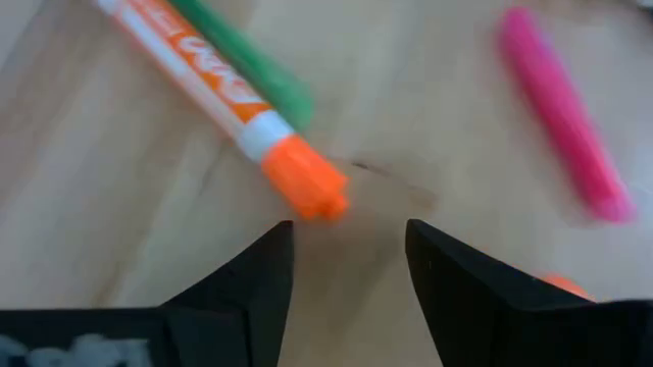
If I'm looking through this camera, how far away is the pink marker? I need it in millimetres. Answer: 118
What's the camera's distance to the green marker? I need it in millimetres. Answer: 121
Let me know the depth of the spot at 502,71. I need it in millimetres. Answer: 129
